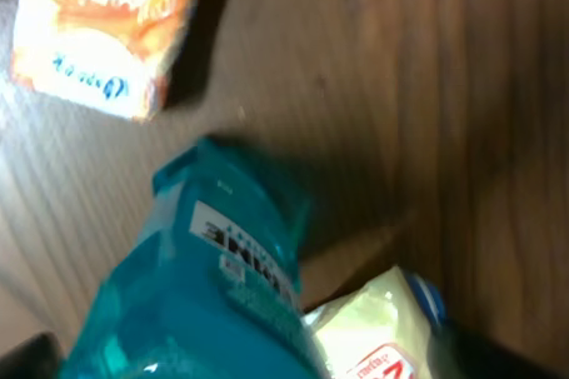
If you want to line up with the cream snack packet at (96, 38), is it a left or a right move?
Left.

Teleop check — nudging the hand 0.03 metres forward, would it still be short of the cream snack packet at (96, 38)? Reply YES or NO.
YES.

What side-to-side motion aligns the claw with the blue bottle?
Left 0.007 metres.

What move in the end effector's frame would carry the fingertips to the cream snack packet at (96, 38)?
Left 0.046 metres; up 0.067 metres; forward 0.074 metres.

